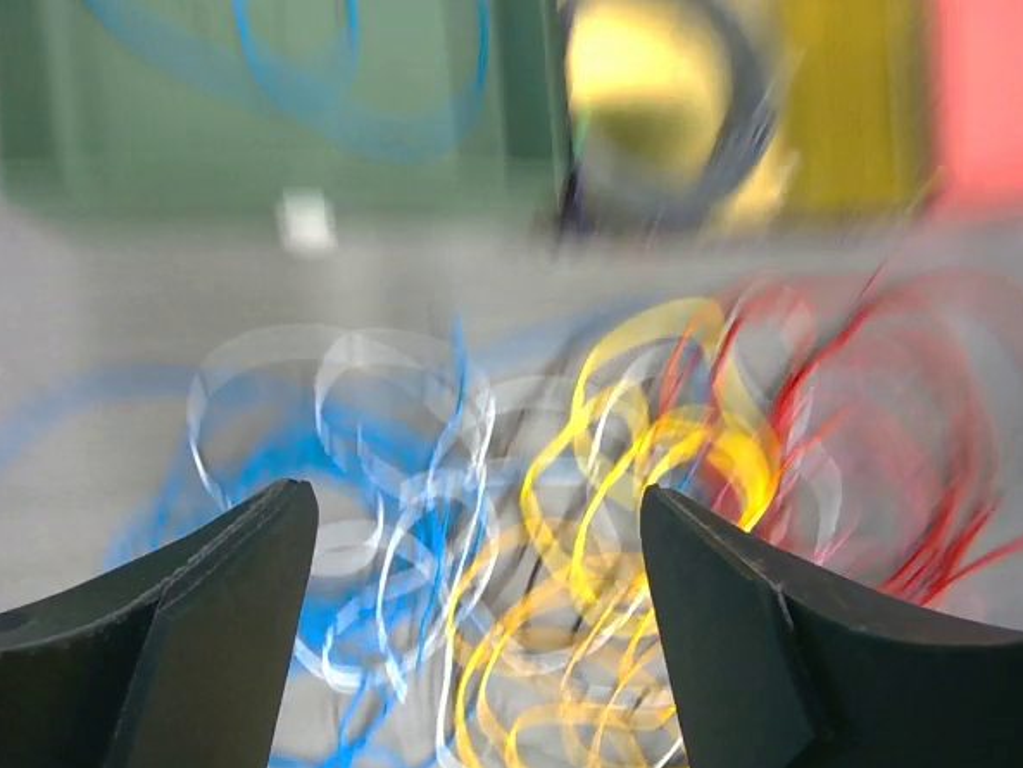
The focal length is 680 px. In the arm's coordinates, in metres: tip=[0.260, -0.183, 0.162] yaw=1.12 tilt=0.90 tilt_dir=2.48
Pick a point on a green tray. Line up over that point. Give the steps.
Green tray: at (104, 137)
Spot straight below the gripper: (391, 460)
Offset right in the image ≈ -0.109 m
Offset up in the image ≈ 0.124 m
Image right, in the arm's axes = (cos(yaw), sin(yaw)) = (cos(1.12), sin(1.12)) = (0.436, 0.900)
Image up, in the arm's axes = (-sin(yaw), cos(yaw)) = (-0.900, 0.436)
Move = offset right × image right + offset up × image up = -0.109 × (0.436, 0.900) + 0.124 × (-0.900, 0.436) = (-0.159, -0.044) m
New position = tip + move = (0.260, -0.183) + (-0.159, -0.044) = (0.101, -0.227) m
Distance to move = √((-0.159)² + (-0.044)²) = 0.165 m
Lined up to begin with (within 0.02 m)? 0.165 ≥ 0.02, so no
